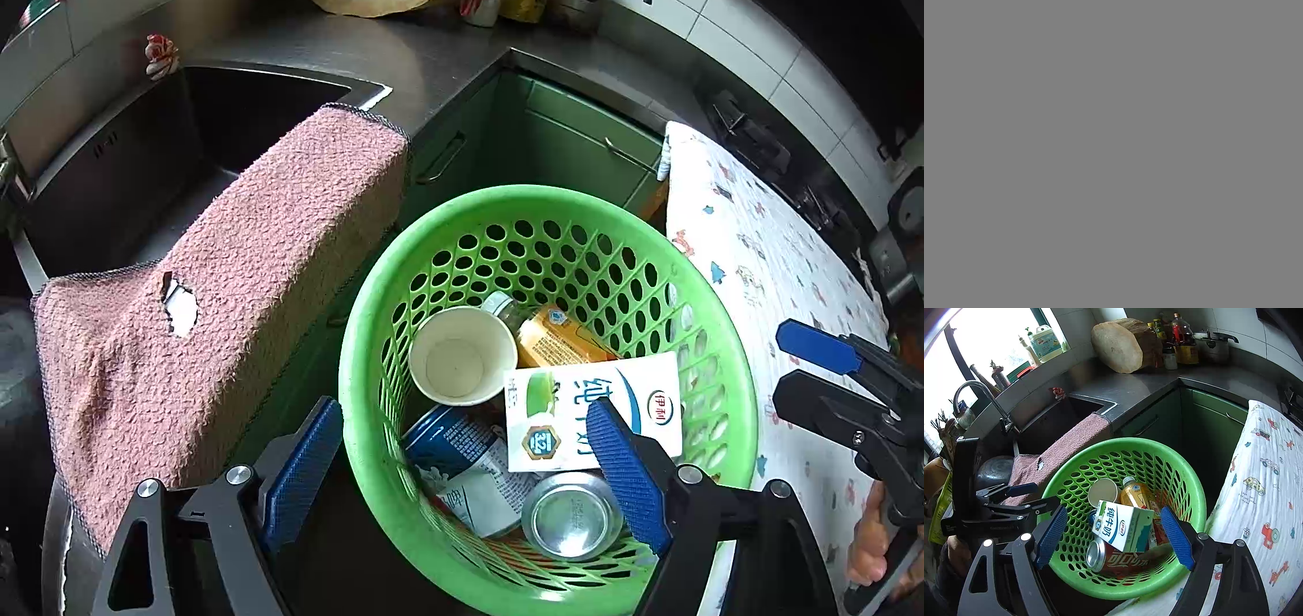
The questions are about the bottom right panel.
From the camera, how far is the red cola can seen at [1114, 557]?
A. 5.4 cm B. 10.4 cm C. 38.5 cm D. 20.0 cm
D. 20.0 cm
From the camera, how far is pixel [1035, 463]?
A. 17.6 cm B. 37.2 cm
B. 37.2 cm
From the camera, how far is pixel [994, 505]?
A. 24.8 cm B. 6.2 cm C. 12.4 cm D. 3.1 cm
C. 12.4 cm
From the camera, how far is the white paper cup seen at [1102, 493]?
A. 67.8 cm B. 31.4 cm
B. 31.4 cm
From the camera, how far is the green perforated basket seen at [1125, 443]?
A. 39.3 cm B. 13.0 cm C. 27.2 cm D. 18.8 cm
C. 27.2 cm
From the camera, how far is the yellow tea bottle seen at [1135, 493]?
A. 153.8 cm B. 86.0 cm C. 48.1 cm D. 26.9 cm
D. 26.9 cm
